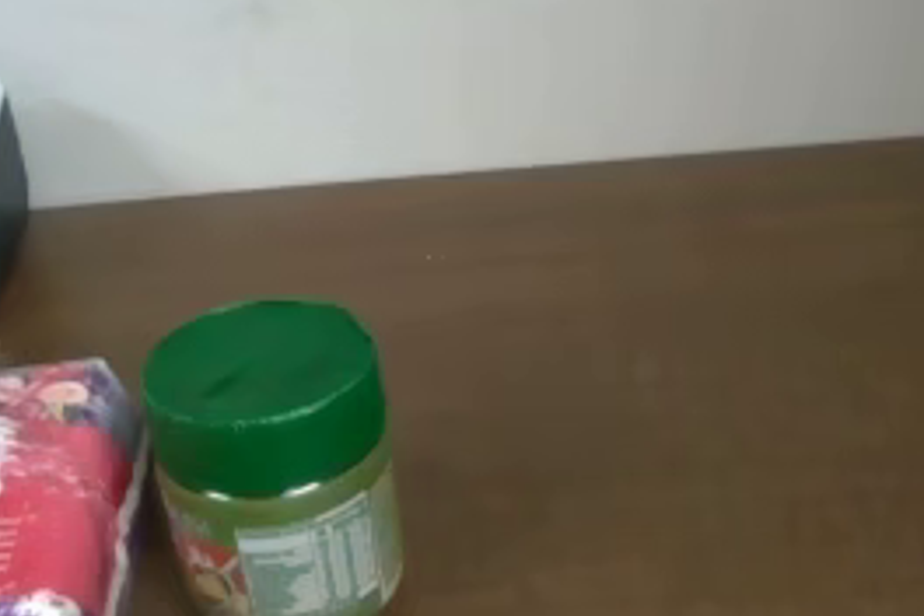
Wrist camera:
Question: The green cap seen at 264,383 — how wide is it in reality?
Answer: 6.4 centimetres

